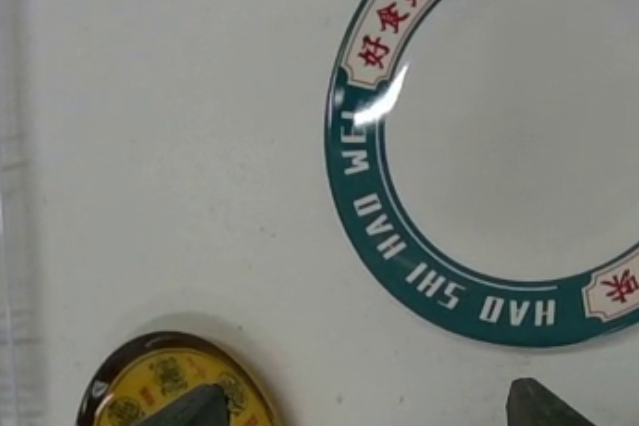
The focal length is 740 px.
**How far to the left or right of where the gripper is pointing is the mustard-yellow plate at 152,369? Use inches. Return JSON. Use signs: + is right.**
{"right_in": -5}

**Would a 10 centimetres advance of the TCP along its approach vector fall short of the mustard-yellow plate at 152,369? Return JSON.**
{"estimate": true}

